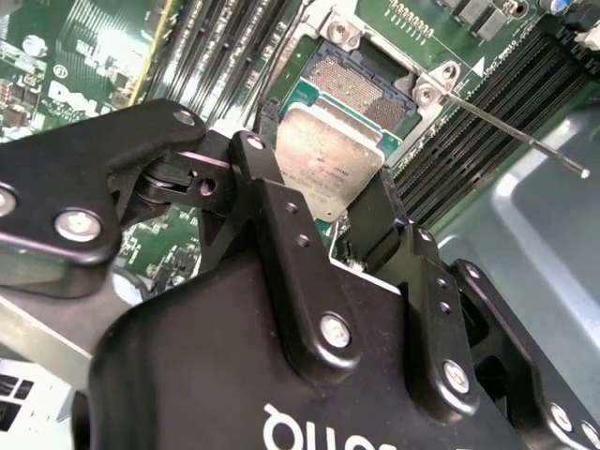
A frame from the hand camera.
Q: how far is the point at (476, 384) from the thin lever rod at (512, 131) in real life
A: Just about 3.6 inches.
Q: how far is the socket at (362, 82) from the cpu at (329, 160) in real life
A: Just about 1.6 inches.
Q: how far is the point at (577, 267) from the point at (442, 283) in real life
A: Just about 3.3 inches.
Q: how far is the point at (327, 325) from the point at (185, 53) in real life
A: Just about 5.1 inches.
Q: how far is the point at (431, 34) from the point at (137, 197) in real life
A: Just about 5.1 inches.
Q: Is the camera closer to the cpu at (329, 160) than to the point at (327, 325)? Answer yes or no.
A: No.
